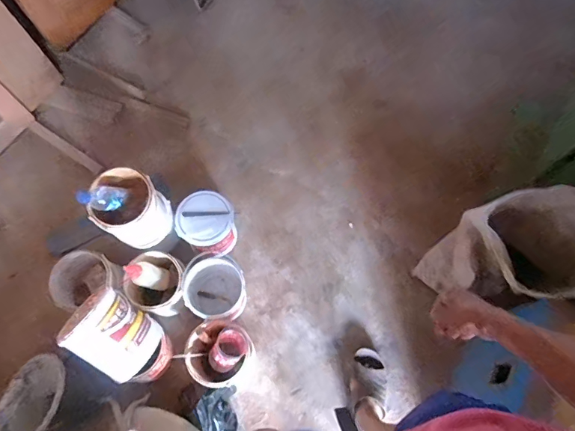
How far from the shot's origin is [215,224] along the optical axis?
131.7 cm

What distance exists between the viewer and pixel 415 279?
1.418 meters

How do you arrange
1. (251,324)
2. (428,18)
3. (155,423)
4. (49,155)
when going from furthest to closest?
(428,18)
(49,155)
(251,324)
(155,423)

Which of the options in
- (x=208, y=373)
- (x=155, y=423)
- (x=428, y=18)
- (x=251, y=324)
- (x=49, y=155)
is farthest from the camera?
(x=428, y=18)

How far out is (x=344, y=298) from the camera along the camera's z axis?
4.685ft

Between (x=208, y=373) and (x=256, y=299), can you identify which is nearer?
(x=208, y=373)

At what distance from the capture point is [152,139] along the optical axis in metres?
1.615

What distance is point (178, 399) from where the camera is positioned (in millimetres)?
1340

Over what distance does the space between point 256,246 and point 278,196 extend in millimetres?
197

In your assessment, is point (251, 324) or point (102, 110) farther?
point (102, 110)

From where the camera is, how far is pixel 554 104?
1.396 metres

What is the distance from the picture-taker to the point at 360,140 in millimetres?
1582

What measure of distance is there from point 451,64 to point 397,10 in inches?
13.44

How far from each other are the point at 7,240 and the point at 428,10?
187.5 cm

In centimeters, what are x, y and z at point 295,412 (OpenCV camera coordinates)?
(2.4, 59.6, 127.8)

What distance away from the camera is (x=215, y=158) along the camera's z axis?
5.245ft

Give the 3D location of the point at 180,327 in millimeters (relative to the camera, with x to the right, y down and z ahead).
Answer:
(-356, 374, 1412)

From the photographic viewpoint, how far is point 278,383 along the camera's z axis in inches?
51.48

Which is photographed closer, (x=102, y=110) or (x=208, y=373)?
(x=208, y=373)

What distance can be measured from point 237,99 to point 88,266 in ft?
2.640

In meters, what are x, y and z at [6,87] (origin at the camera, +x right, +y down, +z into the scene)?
(-0.962, -0.439, 1.447)

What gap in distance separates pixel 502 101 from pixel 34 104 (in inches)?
68.26

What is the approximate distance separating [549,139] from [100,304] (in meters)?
1.499
